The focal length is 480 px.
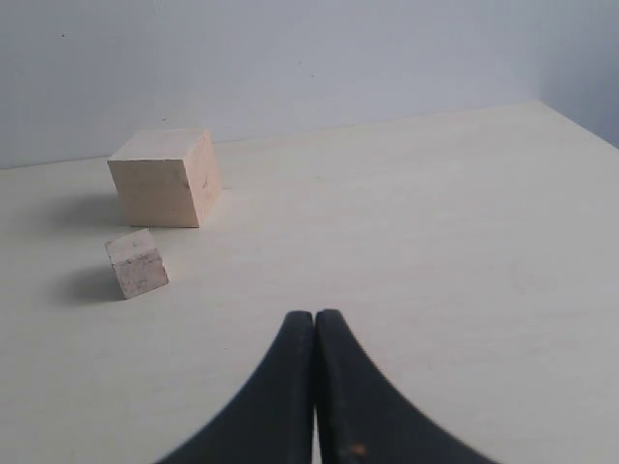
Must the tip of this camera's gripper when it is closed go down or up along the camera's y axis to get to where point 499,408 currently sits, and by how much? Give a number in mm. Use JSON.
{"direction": "down", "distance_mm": 86}

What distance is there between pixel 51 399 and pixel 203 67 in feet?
1.405

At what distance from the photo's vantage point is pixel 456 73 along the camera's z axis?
2.175 ft

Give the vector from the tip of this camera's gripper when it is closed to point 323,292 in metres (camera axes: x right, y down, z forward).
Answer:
(0.011, 0.032, 0.275)

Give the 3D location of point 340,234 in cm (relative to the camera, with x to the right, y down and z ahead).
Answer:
(3.2, 2.1, 46.2)

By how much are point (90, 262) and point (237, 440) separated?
1.435ft

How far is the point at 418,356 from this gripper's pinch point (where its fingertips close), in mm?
236

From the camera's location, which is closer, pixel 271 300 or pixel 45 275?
pixel 271 300

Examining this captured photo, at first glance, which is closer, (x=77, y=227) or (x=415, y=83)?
(x=77, y=227)

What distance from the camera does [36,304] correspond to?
16.18 inches

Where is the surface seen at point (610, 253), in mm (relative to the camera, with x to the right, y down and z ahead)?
(257, 34, 408)

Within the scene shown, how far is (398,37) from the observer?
625mm

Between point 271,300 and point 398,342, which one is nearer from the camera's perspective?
point 398,342

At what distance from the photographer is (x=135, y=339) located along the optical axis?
36.8cm

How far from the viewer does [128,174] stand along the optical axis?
46.0 cm

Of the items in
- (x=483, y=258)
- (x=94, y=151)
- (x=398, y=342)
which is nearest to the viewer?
(x=398, y=342)

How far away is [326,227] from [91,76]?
1.210 ft

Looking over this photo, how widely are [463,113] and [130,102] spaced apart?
1.512 ft

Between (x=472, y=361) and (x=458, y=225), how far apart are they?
0.533 feet

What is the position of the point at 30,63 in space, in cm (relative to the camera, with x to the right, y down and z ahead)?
(-33.8, -18.3, 58.7)

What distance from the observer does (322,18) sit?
1.970ft

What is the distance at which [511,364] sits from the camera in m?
0.321

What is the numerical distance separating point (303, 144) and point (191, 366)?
373mm

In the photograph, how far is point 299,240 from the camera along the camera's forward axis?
460 millimetres

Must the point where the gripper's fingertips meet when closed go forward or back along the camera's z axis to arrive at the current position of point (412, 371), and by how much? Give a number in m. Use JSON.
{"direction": "forward", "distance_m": 0.203}

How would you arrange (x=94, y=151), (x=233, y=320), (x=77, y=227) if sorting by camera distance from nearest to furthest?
(x=233, y=320) < (x=77, y=227) < (x=94, y=151)

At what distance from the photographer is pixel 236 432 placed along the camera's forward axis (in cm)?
6.8
